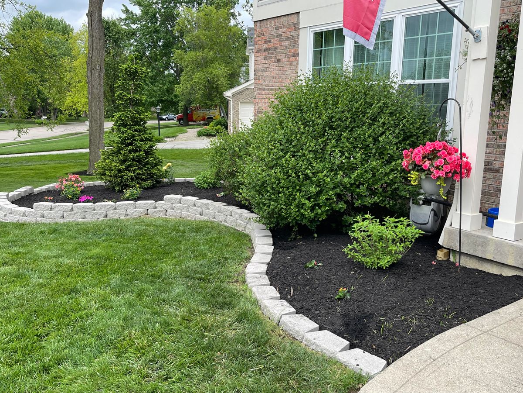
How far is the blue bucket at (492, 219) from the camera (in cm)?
430.5
